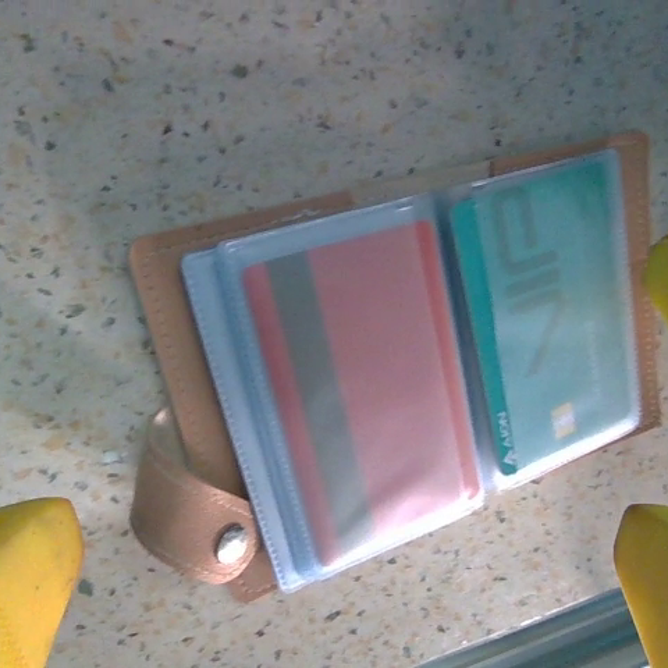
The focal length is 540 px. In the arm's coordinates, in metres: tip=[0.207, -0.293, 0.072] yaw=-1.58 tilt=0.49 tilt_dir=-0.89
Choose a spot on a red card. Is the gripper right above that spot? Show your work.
Red card: pixel (366, 383)
Going straight down, the gripper lands at: (272, 438)
Gap right in the picture: about 0.026 m
Gap up in the picture: about 0.012 m
Picture right, in the arm's axes = (cos(yaw), sin(yaw)) = (cos(-1.58), sin(-1.58)) = (-0.009, -1.000)
Picture up, in the arm's axes = (-sin(yaw), cos(yaw)) = (1.000, -0.009)
Move = gap right * picture right + gap up * picture up = 0.026 * (-0.009, -1.000) + 0.012 * (1.000, -0.009) = (0.012, -0.026) m
New position = tip + move = (0.207, -0.293) + (0.012, -0.026) = (0.219, -0.319) m
Length of the move = sqrt(0.012^2 + (-0.026)^2) = 0.029 m
Lined up (within 0.02 m)? 0.029 >= 0.02, so no
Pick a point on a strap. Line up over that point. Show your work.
Strap: pixel (171, 508)
Going straight down, the gripper lands at: (272, 438)
Gap right in the picture: about -0.026 m
Gap up in the picture: about -0.011 m
Picture right, in the arm's axes = (cos(yaw), sin(yaw)) = (cos(-1.58), sin(-1.58)) = (-0.009, -1.000)
Picture up, in the arm's axes = (-sin(yaw), cos(yaw)) = (1.000, -0.009)
Move = gap right * picture right + gap up * picture up = -0.026 * (-0.009, -1.000) + (-0.011) * (1.000, -0.009) = (-0.011, 0.026) m
New position = tip + move = (0.207, -0.293) + (-0.011, 0.026) = (0.196, -0.267) m
Length of the move = sqrt((-0.011)^2 + 0.026^2) = 0.028 m
Lined up before moving (within 0.02 m)? 0.028 >= 0.02, so no
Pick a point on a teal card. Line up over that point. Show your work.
Teal card: pixel (547, 327)
Going straight down, the gripper lands at: (272, 438)
Gap right in the picture: about 0.087 m
Gap up in the picture: about 0.024 m
Picture right, in the arm's axes = (cos(yaw), sin(yaw)) = (cos(-1.58), sin(-1.58)) = (-0.009, -1.000)
Picture up, in the arm's axes = (-sin(yaw), cos(yaw)) = (1.000, -0.009)
Move = gap right * picture right + gap up * picture up = 0.087 * (-0.009, -1.000) + 0.024 * (1.000, -0.009) = (0.023, -0.087) m
New position = tip + move = (0.207, -0.293) + (0.023, -0.087) = (0.230, -0.380) m
Length of the move = sqrt(0.023^2 + (-0.087)^2) = 0.090 m
Lined up before moving (within 0.02 m)? 0.090 >= 0.02, so no
